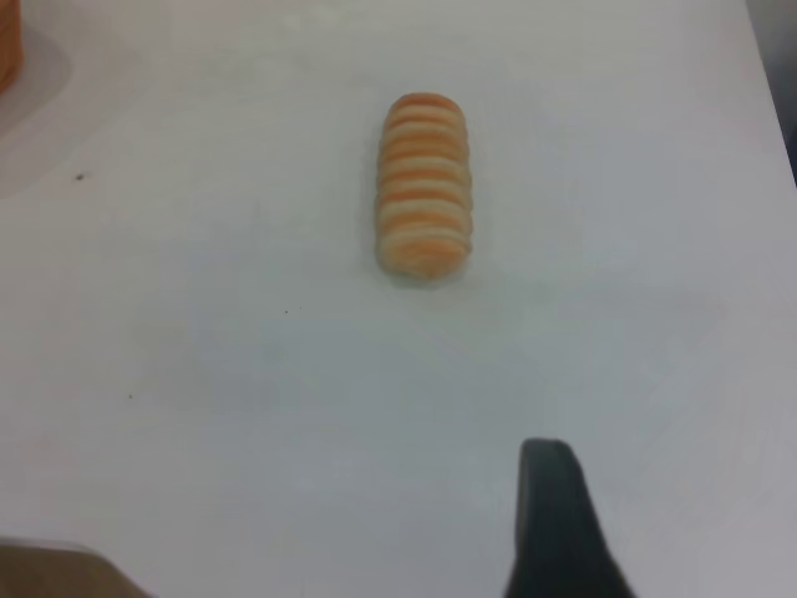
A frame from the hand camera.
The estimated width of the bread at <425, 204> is 6.0 cm.
